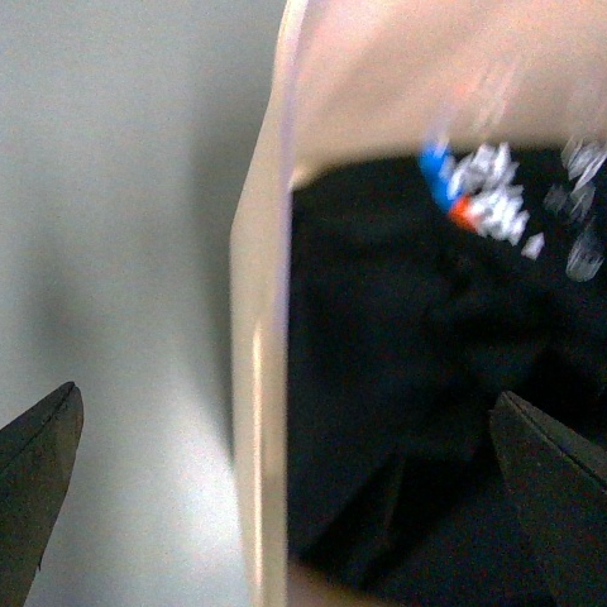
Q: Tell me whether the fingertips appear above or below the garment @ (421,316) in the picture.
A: The fingertips appear below the garment @ (421,316) in the picture.
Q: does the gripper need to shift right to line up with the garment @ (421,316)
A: yes
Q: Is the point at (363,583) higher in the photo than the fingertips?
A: No.
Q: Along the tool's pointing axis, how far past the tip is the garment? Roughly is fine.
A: Looking down the gripper's axis, the fingertips are behind the garment by 6 in.
